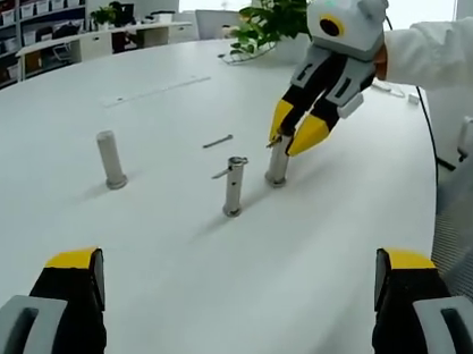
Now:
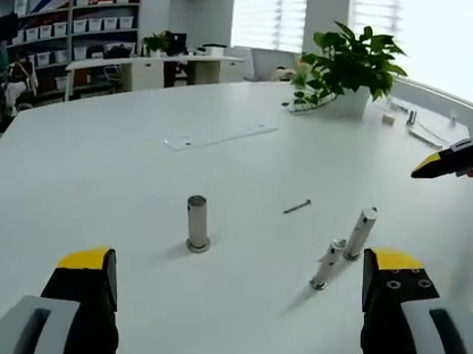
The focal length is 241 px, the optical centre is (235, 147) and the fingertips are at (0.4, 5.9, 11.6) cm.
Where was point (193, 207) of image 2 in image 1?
[101, 144]
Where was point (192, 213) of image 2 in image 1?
[102, 151]
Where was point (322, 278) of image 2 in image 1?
[233, 203]
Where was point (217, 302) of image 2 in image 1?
[127, 232]
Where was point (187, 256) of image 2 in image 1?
[104, 194]
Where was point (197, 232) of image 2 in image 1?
[112, 169]
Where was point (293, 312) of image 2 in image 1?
[202, 239]
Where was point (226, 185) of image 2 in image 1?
[151, 131]
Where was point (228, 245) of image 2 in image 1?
[145, 181]
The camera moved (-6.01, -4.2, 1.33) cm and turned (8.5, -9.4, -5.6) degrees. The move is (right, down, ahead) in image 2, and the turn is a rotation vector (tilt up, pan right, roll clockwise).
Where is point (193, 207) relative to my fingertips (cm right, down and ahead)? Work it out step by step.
In image 1: (101, 144)
Lens distortion: too large to triangulate
Estimated depth ≈ 22.5 cm
Right of the camera ≈ -4.1 cm
Down from the camera ≈ 5.8 cm
Offset = (right, down, depth) − fingertips = (-4.1, 5.8, 22.5) − (0.4, 5.9, 11.6) = (-4.5, -0.1, 10.9) cm
Would the fingertips close on that exact spot? no
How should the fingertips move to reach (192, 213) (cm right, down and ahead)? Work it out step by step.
In image 1: (102, 151)
Lens distortion: too large to triangulate
Estimated depth ≈ 22.9 cm
Right of the camera ≈ -4.2 cm
Down from the camera ≈ 6.5 cm
Offset = (right, down, depth) − fingertips = (-4.2, 6.5, 22.9) − (0.4, 5.9, 11.6) = (-4.6, 0.6, 11.3) cm
Would the fingertips close on that exact spot? no
